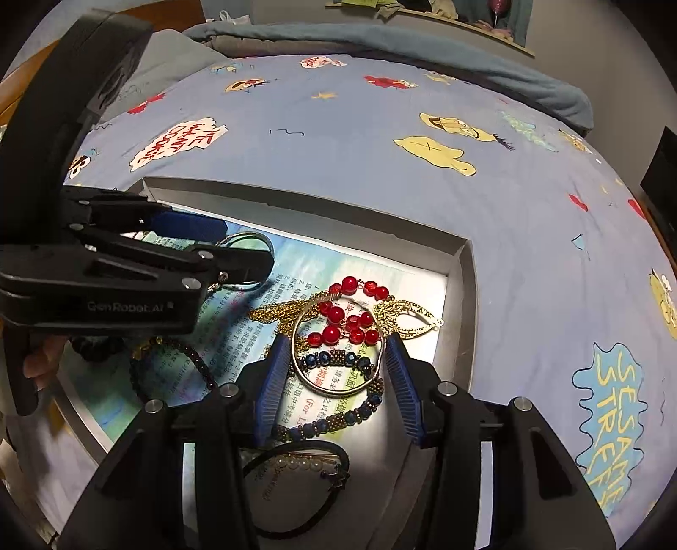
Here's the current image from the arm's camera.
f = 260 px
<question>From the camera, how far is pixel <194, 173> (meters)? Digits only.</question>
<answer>0.24</answer>
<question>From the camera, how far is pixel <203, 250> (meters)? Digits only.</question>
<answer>0.10</answer>
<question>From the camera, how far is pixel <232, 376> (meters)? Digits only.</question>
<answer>0.12</answer>
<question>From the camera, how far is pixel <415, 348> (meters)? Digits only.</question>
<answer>0.13</answer>
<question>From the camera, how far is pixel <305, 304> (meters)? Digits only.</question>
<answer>0.15</answer>
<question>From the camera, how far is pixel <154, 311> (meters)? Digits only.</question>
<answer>0.07</answer>
